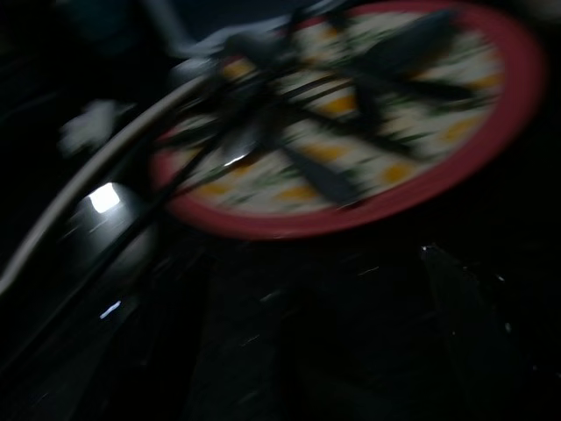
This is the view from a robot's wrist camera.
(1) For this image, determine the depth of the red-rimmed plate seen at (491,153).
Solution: 5.7 inches.
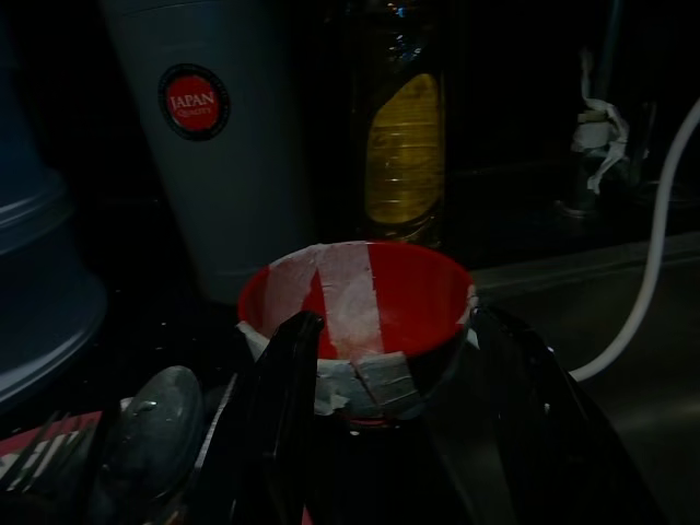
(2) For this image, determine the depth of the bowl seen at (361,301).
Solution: 12.2 inches.
